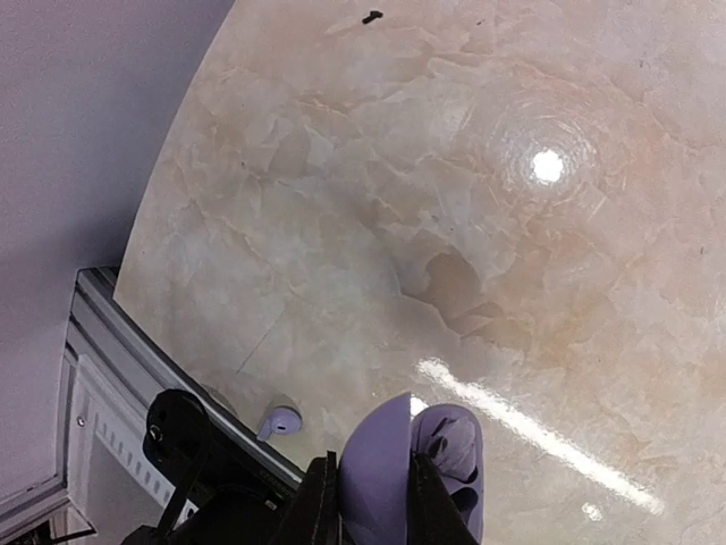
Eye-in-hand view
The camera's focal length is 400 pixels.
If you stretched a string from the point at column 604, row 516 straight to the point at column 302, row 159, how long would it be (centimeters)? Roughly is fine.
About 24 centimeters.
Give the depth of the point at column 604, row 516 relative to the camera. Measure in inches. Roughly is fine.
About 6 inches.
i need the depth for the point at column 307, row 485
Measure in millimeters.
About 74 millimeters.
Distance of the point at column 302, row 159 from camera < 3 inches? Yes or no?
No.
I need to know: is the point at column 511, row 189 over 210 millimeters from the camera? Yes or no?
No.
